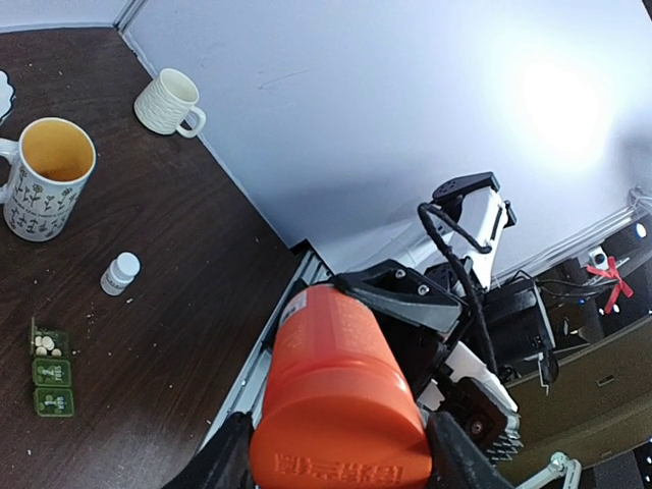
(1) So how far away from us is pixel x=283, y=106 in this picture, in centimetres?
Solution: Around 65 cm
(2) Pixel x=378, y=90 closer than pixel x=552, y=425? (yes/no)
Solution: Yes
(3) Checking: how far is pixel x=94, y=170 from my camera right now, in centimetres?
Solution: Around 40 cm
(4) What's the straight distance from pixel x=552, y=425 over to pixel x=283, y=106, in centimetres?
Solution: Around 271 cm
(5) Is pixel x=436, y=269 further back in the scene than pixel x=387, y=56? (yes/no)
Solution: No
